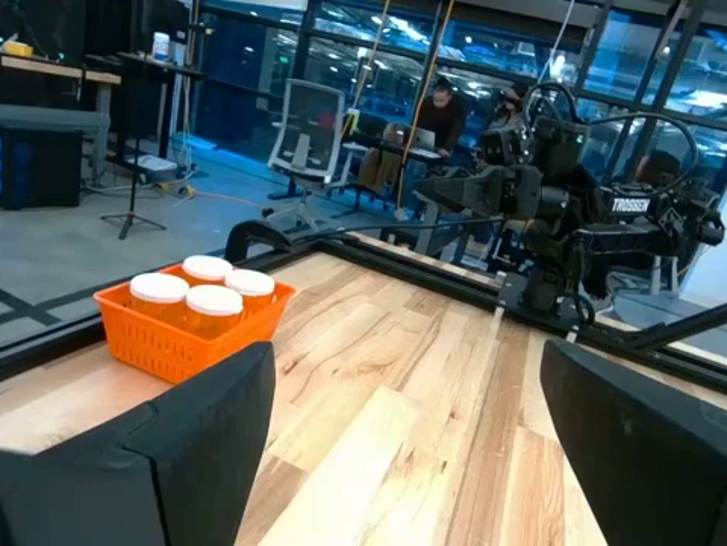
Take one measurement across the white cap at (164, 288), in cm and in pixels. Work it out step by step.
Real span ≈ 4.3 cm
Opposite edges: (131, 288), (188, 288)
Apparent span = 188 - 131 = 57 px
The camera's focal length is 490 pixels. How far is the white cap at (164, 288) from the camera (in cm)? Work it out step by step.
Depth = focal length × real span / apparent span = 490 × 4.3 / 57 = 37.0 cm
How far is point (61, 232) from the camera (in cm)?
266.6
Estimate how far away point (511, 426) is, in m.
0.463
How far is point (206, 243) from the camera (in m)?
3.067
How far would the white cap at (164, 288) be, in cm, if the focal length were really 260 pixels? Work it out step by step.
Depth = focal length × real span / apparent span = 260 × 4.3 / 57 = 19.6 cm
